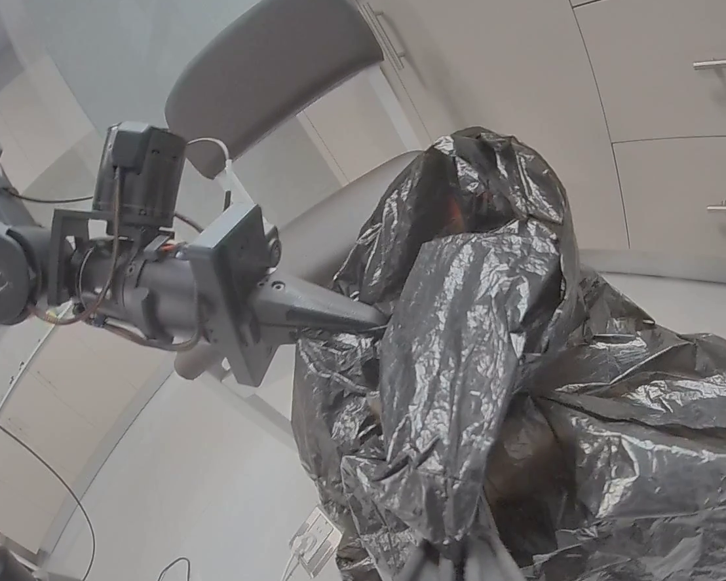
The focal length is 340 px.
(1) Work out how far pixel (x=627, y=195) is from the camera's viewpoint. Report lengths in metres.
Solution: 0.479 metres
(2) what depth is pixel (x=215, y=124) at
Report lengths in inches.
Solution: 23.4 inches
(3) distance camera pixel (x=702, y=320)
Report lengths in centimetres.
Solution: 42.7 centimetres
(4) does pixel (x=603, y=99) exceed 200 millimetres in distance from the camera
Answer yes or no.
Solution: Yes
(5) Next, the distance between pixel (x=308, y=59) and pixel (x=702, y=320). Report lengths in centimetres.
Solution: 84.1 centimetres
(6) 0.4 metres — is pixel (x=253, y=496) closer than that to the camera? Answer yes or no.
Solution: No
